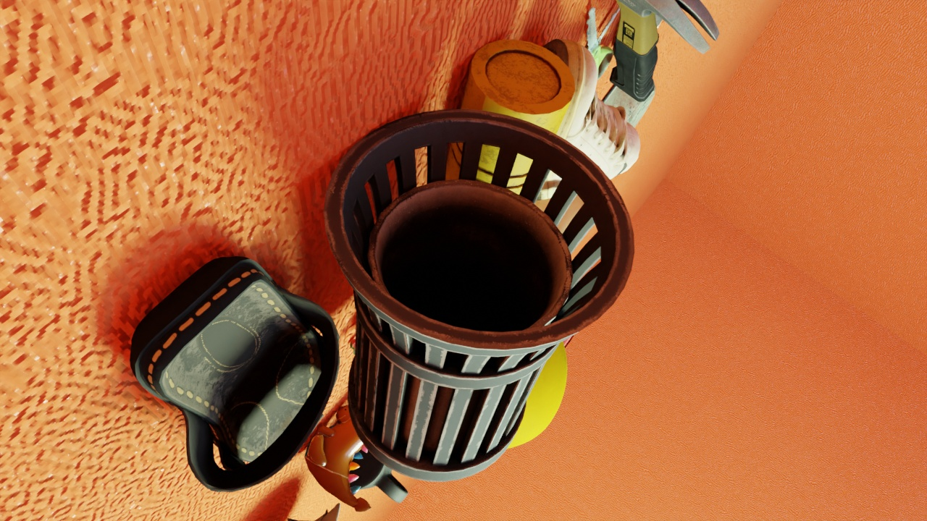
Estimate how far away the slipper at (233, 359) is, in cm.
40.4
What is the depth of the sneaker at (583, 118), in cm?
58.2
